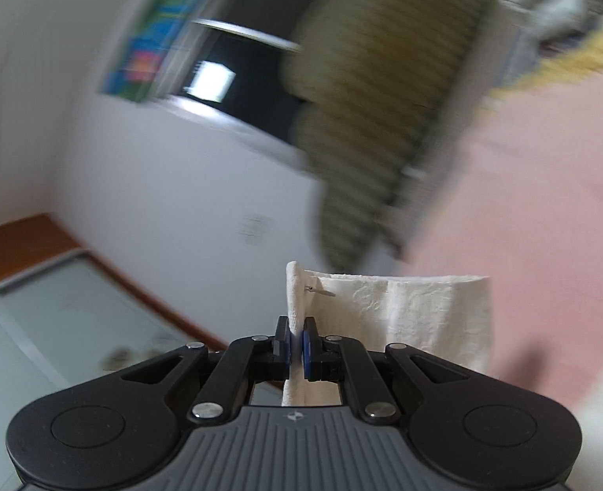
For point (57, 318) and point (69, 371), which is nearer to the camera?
point (69, 371)

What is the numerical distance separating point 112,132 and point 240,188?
108.5 cm

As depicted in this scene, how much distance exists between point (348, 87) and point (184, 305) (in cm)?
149.2

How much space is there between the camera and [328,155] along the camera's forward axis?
1.283 meters

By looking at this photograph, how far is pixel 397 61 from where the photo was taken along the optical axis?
1109 mm

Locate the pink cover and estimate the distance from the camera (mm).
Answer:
(515, 227), 274 mm

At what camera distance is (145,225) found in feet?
5.353

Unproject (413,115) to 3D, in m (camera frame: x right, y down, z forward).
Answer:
(0.499, -0.582, 1.163)

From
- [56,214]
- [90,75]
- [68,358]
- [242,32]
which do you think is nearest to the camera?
[68,358]

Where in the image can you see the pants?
(408,314)

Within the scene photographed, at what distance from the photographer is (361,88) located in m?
1.177

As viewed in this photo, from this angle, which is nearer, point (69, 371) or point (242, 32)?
point (69, 371)

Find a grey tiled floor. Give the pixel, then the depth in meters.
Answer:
[62,326], 1.202 meters

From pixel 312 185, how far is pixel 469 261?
1085 mm

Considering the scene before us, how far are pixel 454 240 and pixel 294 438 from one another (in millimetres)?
434

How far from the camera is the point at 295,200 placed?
1.404 metres

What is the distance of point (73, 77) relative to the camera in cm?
153.2

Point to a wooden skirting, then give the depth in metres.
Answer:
[139, 293], 1.727 metres

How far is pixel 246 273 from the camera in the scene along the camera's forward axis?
1.532 m

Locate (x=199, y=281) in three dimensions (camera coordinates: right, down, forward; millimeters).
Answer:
(-584, 202, 1607)

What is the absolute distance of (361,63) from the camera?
114.4 cm
